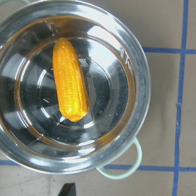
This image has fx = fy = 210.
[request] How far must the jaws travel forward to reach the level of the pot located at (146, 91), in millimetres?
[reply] The pot located at (146, 91) is 140 mm ahead.
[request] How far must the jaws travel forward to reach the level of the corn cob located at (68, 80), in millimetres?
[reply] The corn cob located at (68, 80) is 179 mm ahead.
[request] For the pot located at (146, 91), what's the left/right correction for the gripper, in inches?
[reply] About 0.8 in to the right.
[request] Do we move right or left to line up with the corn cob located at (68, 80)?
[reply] The answer is left.
